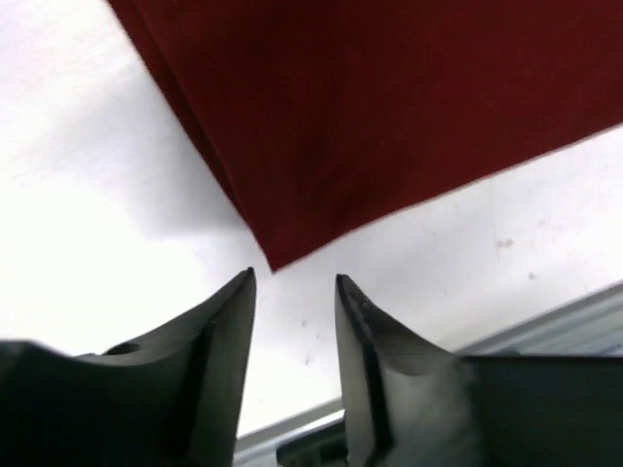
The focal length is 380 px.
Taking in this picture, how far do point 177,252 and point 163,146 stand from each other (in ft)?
0.167

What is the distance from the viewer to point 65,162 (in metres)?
0.139

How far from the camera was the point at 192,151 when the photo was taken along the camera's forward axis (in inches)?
5.71

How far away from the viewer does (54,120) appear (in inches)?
5.10

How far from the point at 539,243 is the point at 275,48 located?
0.580 ft

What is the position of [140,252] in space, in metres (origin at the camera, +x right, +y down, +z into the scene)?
(-0.075, 0.007, 0.168)

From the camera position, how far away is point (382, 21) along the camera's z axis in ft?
0.417

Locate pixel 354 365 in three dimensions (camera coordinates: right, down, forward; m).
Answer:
(0.010, 0.028, 0.084)

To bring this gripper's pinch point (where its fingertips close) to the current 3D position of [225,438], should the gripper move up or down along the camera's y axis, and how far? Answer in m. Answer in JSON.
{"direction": "down", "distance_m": 0.036}

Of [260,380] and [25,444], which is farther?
[260,380]

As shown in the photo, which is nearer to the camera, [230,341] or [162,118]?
[230,341]

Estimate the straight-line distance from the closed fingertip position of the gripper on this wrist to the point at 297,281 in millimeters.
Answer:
46

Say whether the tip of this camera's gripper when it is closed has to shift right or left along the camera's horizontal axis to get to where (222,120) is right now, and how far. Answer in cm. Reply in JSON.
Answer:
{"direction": "left", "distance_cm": 2.6}

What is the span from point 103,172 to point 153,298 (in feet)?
0.225

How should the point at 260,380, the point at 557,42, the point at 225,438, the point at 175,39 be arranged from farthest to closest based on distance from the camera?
the point at 260,380 → the point at 557,42 → the point at 175,39 → the point at 225,438

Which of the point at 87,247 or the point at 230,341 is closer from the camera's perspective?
the point at 230,341

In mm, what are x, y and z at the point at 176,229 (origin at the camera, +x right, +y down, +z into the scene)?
(-58, -3, 164)

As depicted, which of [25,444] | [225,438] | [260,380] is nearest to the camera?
[25,444]

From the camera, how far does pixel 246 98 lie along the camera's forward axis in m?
0.135

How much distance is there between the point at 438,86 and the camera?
14.4 cm

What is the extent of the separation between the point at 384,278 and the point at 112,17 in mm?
162

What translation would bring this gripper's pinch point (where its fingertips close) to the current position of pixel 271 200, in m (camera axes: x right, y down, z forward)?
(-0.011, -0.033, 0.012)

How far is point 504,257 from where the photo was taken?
213 millimetres

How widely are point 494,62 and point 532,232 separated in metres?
0.103

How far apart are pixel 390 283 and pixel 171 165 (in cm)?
12.7

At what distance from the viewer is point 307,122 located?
0.473 feet

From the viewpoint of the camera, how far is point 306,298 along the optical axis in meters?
0.203
